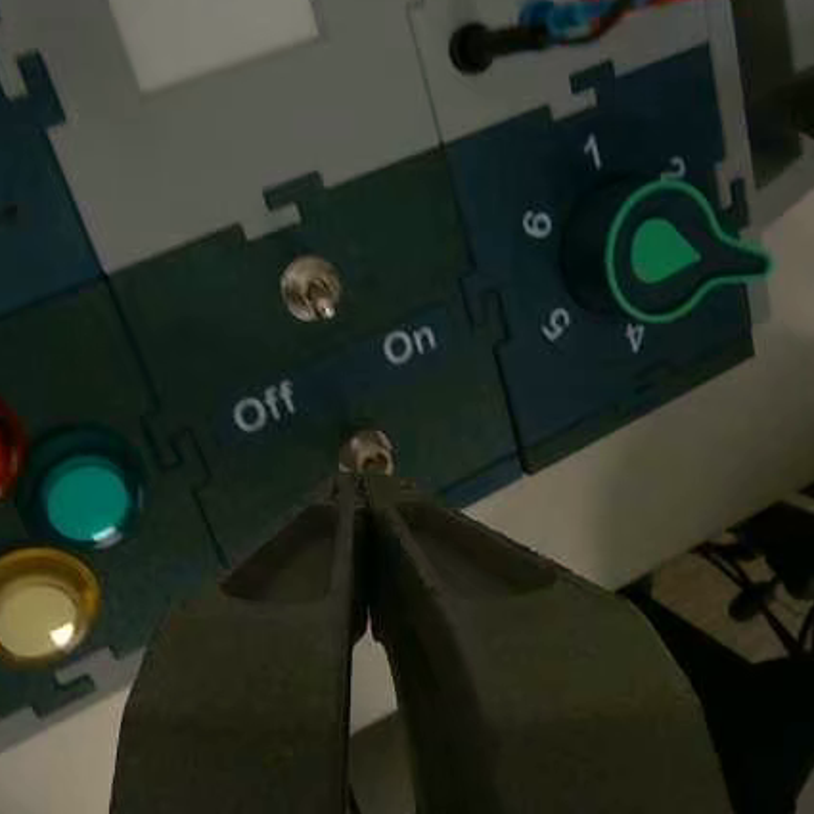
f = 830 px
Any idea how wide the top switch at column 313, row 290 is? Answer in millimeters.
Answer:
Around 17 millimeters
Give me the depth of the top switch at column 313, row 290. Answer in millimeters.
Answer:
Around 227 millimeters
